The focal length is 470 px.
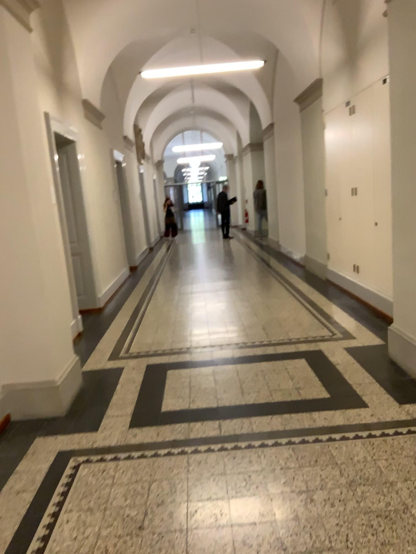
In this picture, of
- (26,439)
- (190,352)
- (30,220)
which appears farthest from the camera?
(190,352)

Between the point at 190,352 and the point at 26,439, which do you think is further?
the point at 190,352

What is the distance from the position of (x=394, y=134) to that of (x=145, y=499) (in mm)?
2955

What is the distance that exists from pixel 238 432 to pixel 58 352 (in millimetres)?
1405

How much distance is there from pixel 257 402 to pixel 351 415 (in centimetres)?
64

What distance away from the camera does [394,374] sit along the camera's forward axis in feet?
11.7

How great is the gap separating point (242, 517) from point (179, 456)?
63 centimetres

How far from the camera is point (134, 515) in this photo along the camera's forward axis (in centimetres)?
221

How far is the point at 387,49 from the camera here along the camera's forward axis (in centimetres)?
364

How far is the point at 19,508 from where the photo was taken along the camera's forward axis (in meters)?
2.33

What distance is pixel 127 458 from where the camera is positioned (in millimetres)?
2707

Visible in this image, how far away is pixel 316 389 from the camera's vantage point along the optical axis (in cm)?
343

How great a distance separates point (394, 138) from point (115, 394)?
2867 mm

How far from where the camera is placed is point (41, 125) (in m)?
3.50

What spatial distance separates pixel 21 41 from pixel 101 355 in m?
2.78

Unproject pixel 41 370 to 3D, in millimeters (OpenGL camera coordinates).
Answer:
(-1196, -676, -3324)

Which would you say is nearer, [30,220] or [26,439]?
[26,439]

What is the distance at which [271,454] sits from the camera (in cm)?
263

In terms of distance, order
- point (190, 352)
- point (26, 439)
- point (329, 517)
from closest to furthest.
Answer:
point (329, 517) → point (26, 439) → point (190, 352)

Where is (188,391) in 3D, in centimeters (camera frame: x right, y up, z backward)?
(-16, -89, -358)

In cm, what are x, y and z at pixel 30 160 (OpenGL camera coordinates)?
(-126, 82, -330)

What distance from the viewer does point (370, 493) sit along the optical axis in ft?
7.32
